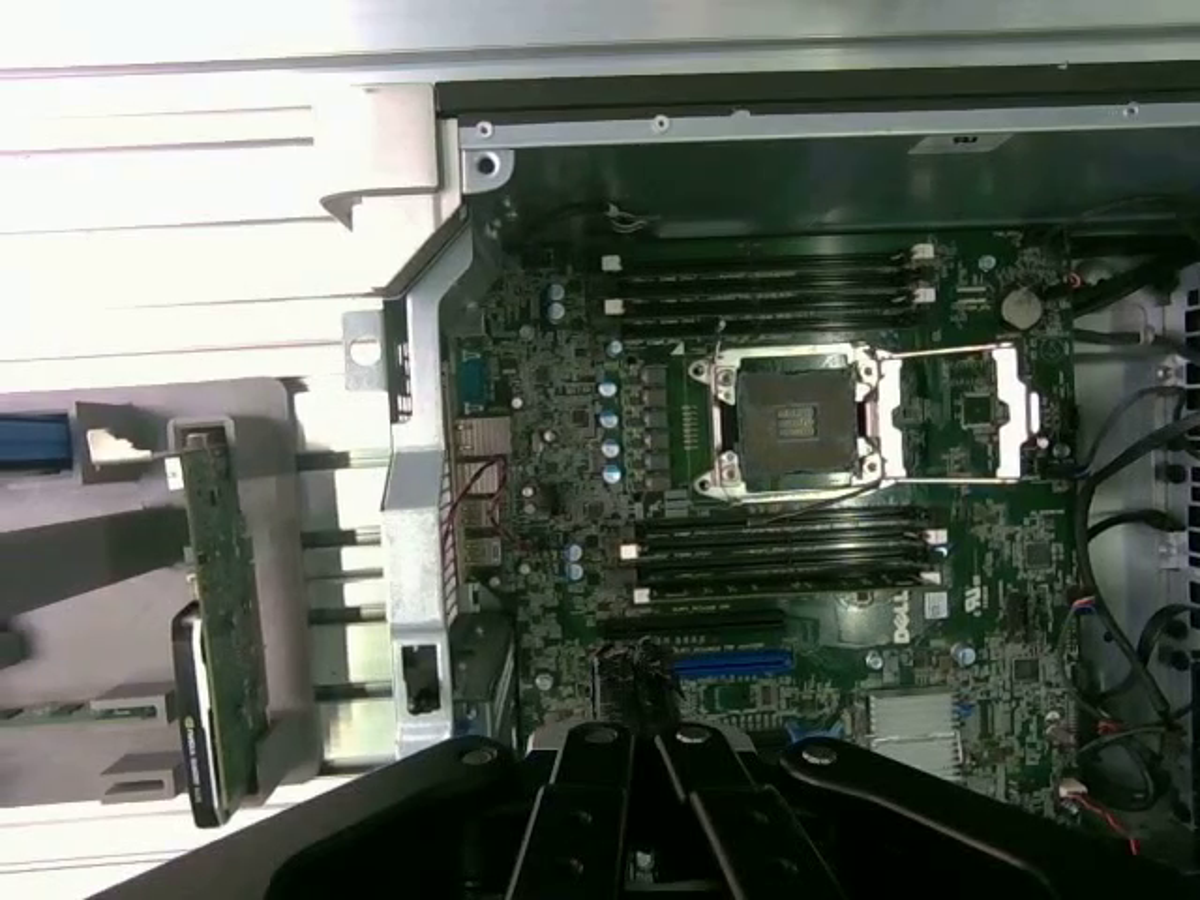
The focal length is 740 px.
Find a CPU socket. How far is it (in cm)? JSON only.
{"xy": [801, 430], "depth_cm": 35.9}
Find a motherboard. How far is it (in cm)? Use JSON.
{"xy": [777, 460], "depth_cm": 35.9}
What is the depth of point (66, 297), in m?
0.368
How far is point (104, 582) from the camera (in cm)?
31.1
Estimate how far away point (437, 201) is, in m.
0.207
